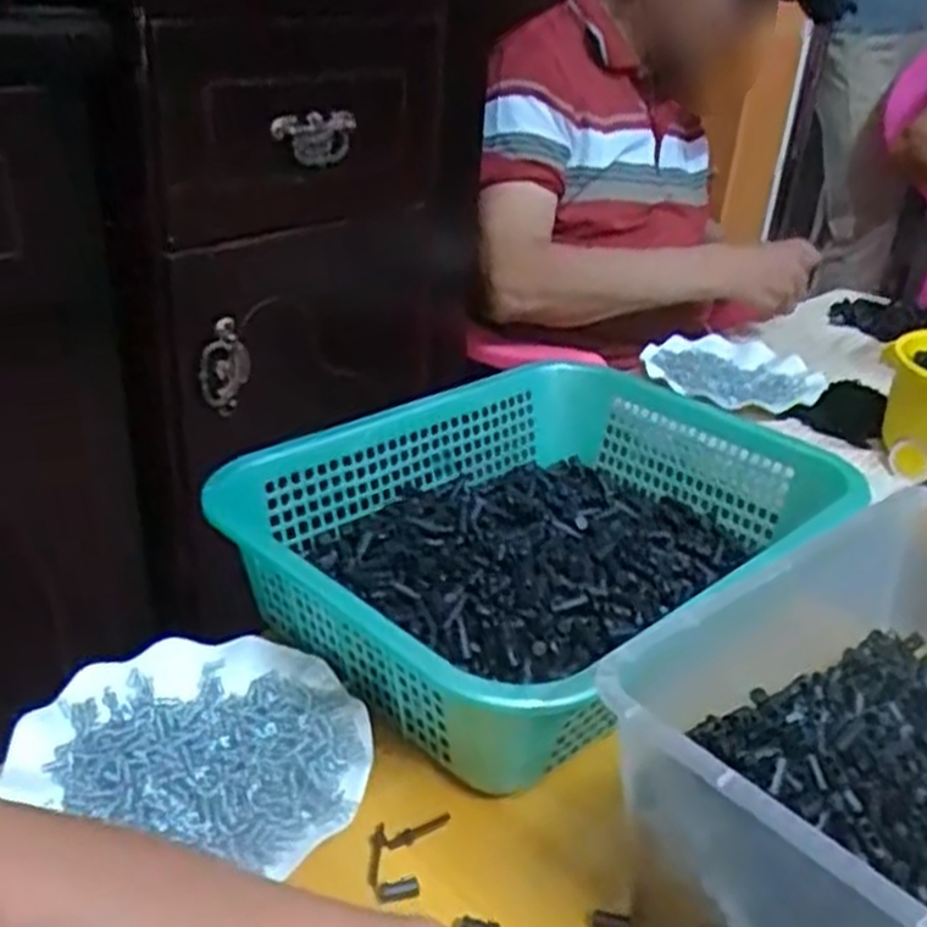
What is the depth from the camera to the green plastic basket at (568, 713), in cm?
67.2
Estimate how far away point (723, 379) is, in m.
1.056
